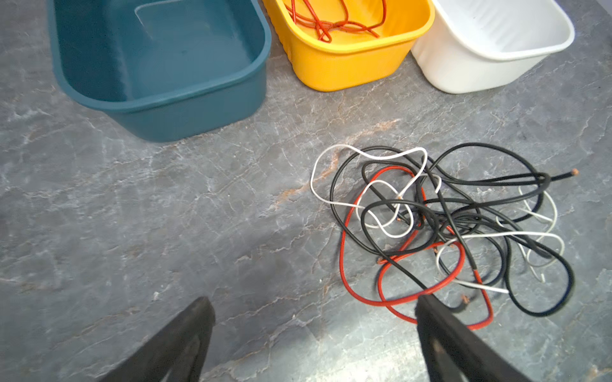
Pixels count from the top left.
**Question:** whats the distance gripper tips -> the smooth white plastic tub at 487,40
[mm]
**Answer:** 432

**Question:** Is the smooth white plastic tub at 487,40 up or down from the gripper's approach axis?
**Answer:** up

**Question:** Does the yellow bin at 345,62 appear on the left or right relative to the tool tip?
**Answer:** right

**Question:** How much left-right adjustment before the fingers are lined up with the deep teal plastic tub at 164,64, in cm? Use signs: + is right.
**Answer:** -16.3

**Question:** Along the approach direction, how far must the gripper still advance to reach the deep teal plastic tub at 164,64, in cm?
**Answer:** 22.0

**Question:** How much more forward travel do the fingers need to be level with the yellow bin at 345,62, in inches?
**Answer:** 7.1

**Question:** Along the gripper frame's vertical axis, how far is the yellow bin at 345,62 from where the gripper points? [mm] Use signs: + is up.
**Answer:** 96

